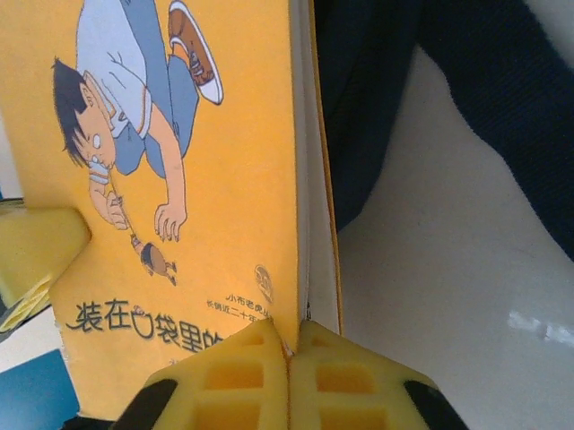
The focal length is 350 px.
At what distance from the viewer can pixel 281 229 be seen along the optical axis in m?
0.081

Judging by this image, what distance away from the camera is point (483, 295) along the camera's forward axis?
0.347 ft

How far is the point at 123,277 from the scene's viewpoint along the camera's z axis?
0.141m

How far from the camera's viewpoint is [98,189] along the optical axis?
12.9 centimetres

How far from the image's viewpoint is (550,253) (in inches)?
3.49

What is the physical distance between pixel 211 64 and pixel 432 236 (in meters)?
0.084

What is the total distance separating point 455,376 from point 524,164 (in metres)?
0.078

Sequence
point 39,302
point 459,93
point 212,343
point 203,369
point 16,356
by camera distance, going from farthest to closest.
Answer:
point 16,356 → point 39,302 → point 212,343 → point 459,93 → point 203,369

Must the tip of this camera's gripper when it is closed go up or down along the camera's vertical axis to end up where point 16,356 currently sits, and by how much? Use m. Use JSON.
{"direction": "down", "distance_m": 0.231}

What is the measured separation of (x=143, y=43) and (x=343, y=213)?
0.083 meters

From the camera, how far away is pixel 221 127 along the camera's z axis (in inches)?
3.31

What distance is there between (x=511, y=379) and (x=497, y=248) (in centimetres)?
4.2

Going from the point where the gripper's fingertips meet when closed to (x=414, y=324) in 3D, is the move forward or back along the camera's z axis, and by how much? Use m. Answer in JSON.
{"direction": "forward", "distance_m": 0.036}

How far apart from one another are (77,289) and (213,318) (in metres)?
0.079

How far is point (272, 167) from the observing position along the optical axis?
0.255 ft

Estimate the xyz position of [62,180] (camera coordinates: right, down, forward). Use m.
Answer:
(-0.089, -0.014, 0.139)

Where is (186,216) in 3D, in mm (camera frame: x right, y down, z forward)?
(-29, 0, 105)

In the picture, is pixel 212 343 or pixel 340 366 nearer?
pixel 340 366

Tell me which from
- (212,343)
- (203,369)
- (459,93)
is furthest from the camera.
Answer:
(212,343)

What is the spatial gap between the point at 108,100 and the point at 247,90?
0.192 ft

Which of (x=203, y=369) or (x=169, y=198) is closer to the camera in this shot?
(x=203, y=369)

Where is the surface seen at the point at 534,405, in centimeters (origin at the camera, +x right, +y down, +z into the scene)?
(7.4, 5.6, 10.3)

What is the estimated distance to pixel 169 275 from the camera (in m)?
0.122

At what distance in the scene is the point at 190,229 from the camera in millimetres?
106

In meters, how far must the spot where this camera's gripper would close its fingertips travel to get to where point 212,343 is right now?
0.037

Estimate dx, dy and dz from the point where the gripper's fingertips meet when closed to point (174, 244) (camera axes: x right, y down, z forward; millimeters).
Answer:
(-37, -24, 19)

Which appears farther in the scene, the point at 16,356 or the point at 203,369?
the point at 16,356
